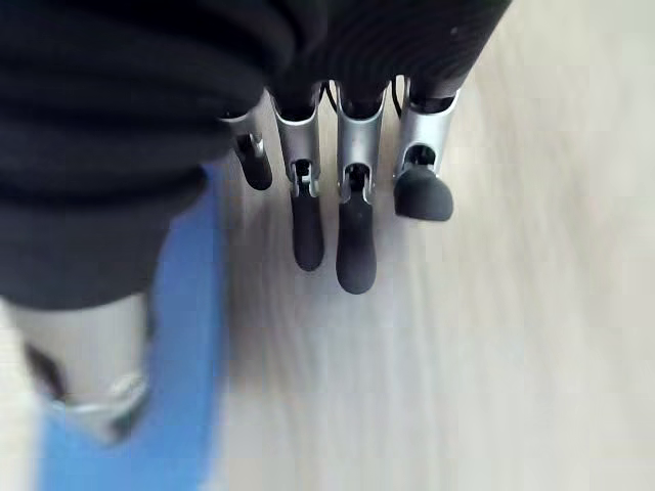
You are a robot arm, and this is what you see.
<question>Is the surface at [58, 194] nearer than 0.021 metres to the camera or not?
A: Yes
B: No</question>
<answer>B</answer>
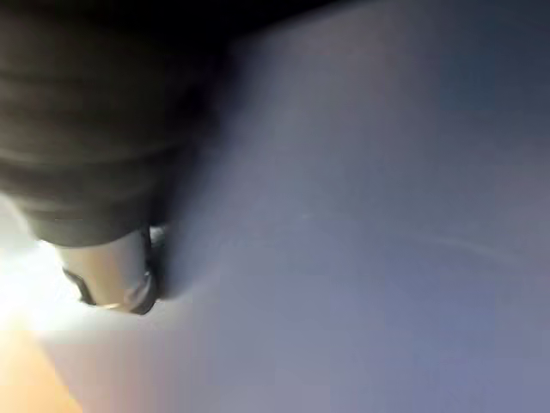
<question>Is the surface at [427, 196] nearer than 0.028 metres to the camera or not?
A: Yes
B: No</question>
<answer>B</answer>
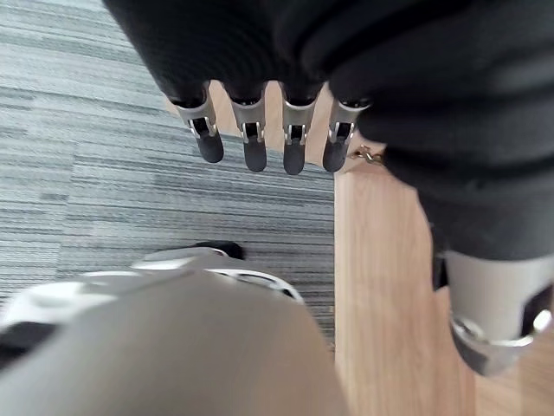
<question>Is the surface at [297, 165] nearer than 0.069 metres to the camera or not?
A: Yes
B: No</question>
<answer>B</answer>
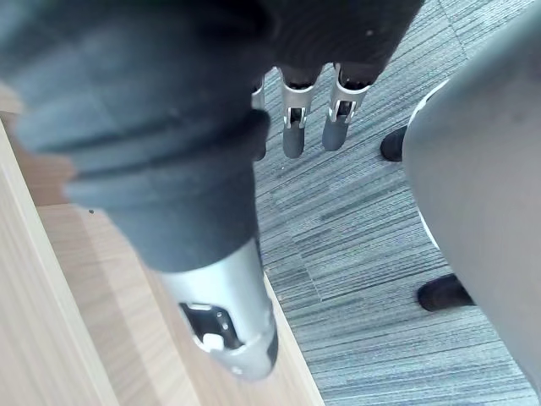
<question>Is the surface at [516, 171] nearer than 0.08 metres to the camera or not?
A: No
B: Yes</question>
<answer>A</answer>
